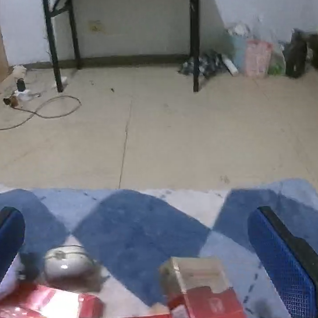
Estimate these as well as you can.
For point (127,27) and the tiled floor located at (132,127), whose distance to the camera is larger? Point (127,27).
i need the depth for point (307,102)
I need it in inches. 60.1 inches.
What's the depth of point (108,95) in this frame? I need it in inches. 63.1 inches.
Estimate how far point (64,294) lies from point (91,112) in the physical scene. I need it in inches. 52.0 inches.
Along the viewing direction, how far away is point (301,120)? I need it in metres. 1.381 metres.
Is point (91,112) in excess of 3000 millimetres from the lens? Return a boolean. False
